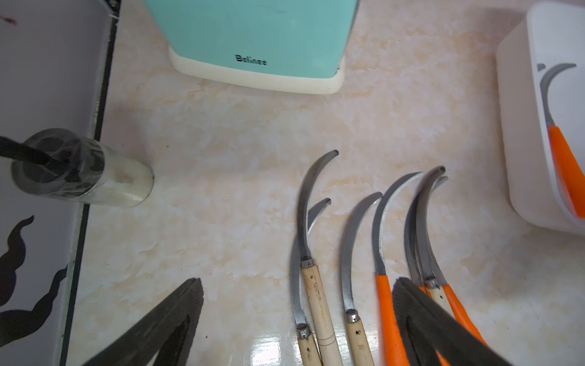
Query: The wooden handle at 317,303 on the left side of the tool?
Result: no
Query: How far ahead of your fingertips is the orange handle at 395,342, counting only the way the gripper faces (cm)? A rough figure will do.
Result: 8 centimetres
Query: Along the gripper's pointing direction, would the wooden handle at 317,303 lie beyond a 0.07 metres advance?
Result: yes
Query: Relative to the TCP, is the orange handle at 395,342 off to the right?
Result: yes
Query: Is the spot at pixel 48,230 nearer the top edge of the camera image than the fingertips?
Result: yes
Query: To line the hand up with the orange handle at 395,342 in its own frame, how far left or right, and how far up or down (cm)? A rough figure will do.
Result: 13 centimetres to the right / 20 centimetres down
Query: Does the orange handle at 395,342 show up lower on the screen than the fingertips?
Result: yes
